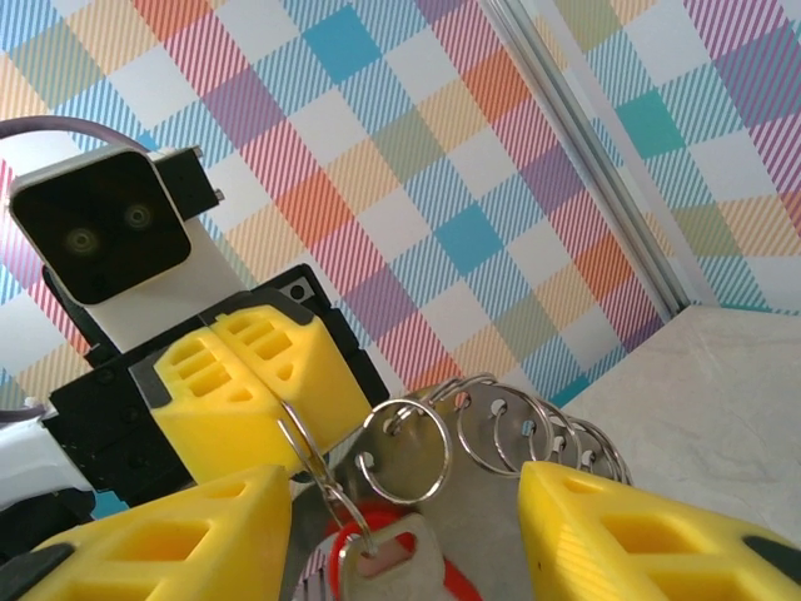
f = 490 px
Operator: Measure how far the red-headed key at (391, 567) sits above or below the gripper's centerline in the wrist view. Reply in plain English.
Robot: Viewed through the wrist-mounted camera, the red-headed key at (391, 567) is displaced vertically from the gripper's boresight by 2.5 centimeters down.
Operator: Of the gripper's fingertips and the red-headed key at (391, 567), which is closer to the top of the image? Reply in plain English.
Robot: The gripper's fingertips are closer to the top edge than the red-headed key at (391, 567).
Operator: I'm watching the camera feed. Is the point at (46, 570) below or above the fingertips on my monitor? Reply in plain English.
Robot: In the picture, the point at (46, 570) is below the fingertips.
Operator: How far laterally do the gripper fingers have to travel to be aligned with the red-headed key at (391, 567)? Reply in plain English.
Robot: Measured sideways from the fingers, the position of the red-headed key at (391, 567) is 0.2 centimeters left.
